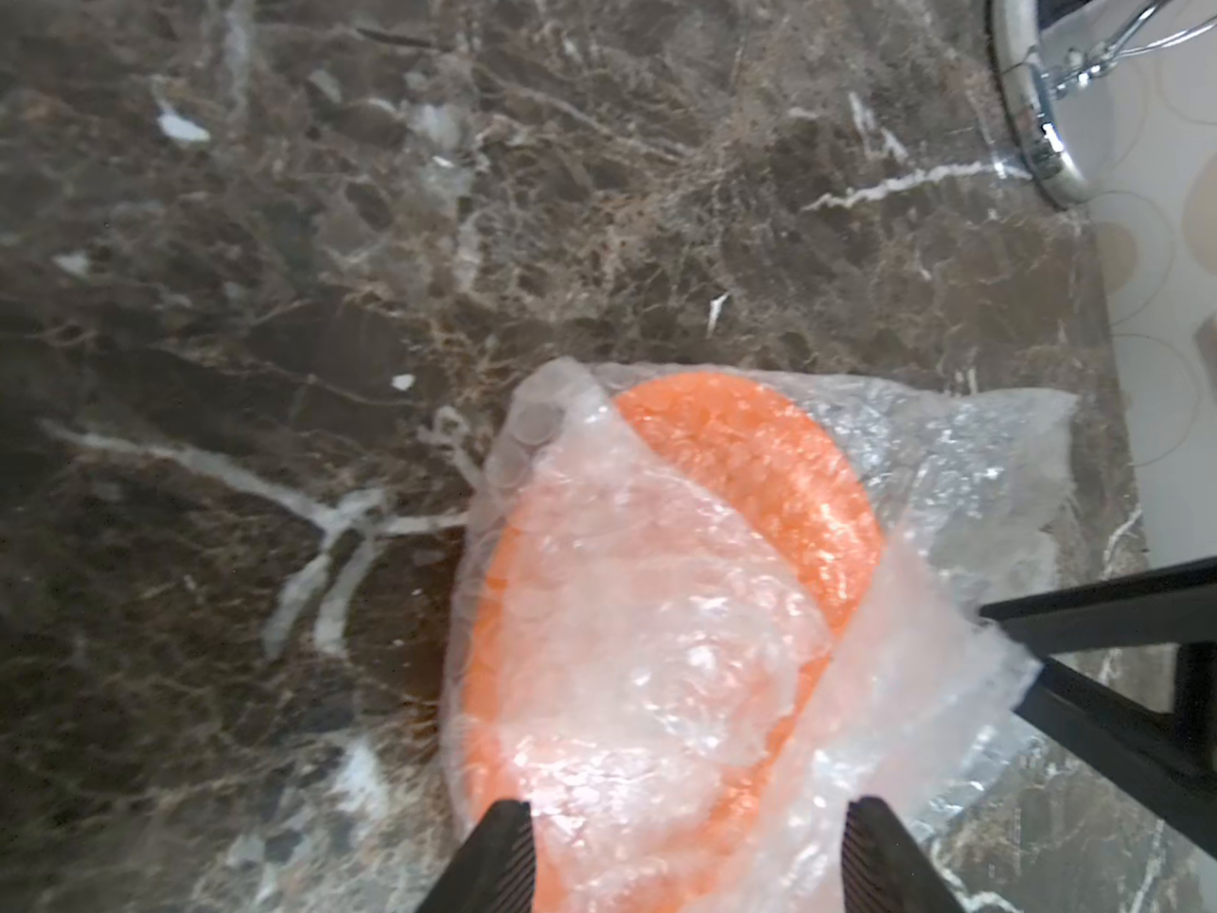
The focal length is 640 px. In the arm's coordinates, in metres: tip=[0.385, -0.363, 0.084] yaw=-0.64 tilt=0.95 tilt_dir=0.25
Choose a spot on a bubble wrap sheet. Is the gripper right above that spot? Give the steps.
Bubble wrap sheet: pixel (668, 728)
Going straight down, the gripper lands at: (526, 776)
Offset right in the picture: about 0.028 m
Offset up in the picture: about 0.007 m
Picture right, in the arm's axes = (cos(yaw), sin(yaw)) = (cos(-0.64), sin(-0.64)) = (0.802, -0.597)
Picture up, in the arm's axes = (-sin(yaw), cos(yaw)) = (0.597, 0.802)
Move = offset right * picture right + offset up * picture up = 0.028 * (0.802, -0.597) + 0.007 * (0.597, 0.802) = (0.027, -0.011) m
Goal = tip + move = (0.385, -0.363) + (0.027, -0.011) = (0.412, -0.374) m
Distance to move = sqrt(0.027^2 + (-0.011)^2) = 0.029 m
Lined up (within 0.02 m)? 0.029 >= 0.02, so no
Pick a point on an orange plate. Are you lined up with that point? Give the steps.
Orange plate: pixel (719, 425)
Going straight down, the gripper lands at: (526, 776)
Offset right in the picture: about 0.046 m
Offset up in the picture: about 0.078 m
Picture right, in the arm's axes = (cos(yaw), sin(yaw)) = (cos(-0.64), sin(-0.64)) = (0.802, -0.597)
Picture up, in the arm's axes = (-sin(yaw), cos(yaw)) = (0.597, 0.802)
Move = offset right * picture right + offset up * picture up = 0.046 * (0.802, -0.597) + 0.078 * (0.597, 0.802) = (0.083, 0.035) m
Goal = tip + move = (0.385, -0.363) + (0.083, 0.035) = (0.468, -0.328) m
Distance to move = sqrt(0.083^2 + 0.035^2) = 0.090 m
Lined up (within 0.02 m)? 0.090 >= 0.02, so no
